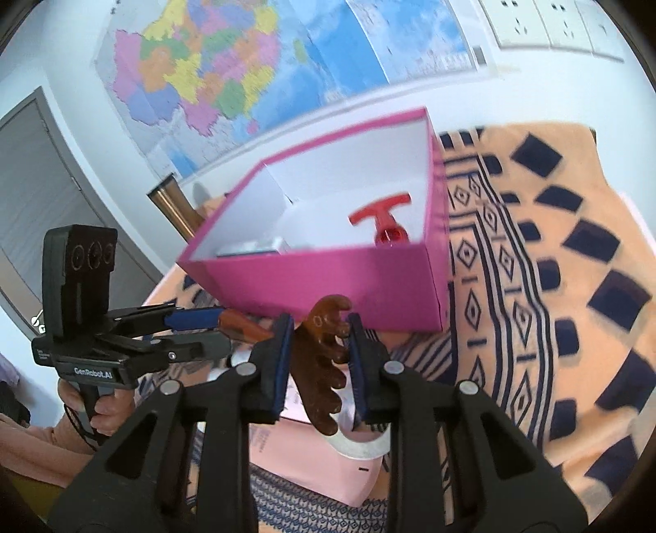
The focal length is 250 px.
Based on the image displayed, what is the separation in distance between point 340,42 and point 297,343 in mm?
378

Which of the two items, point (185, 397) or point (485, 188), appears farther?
point (485, 188)

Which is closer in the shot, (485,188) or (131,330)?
(131,330)

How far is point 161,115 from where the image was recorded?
488 millimetres

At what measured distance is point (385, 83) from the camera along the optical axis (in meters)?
0.287

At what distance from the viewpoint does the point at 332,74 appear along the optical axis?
1.003 ft

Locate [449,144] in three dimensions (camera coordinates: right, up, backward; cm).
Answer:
(18.0, 15.5, -28.5)

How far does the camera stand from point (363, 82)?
11.79 inches

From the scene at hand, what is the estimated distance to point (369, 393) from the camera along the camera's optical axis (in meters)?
0.070

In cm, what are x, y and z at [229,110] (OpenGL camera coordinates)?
(-17.7, 29.5, -42.0)

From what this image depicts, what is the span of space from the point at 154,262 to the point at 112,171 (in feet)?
2.138

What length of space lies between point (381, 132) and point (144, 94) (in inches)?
24.80

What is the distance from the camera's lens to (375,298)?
0.569 ft

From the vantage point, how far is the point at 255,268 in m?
0.202

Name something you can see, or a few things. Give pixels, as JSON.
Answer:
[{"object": "patterned cloth", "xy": [554, 287]}]

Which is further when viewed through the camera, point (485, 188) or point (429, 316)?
point (485, 188)

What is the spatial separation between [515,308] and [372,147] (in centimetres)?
27.1

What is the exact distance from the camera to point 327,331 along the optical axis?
114 mm
